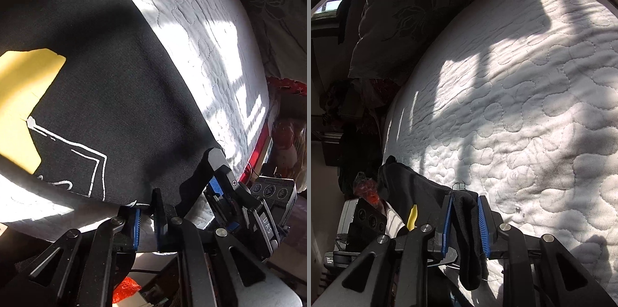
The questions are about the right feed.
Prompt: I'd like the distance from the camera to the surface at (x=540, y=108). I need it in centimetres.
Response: 8.3 cm

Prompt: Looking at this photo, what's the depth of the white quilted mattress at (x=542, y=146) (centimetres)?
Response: 8.2 cm

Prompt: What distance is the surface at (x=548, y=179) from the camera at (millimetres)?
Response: 77 mm

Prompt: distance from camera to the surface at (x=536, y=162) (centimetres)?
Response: 8.4 cm

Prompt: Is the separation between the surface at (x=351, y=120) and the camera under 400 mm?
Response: No

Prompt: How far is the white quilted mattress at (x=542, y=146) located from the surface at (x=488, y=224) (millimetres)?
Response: 59 mm

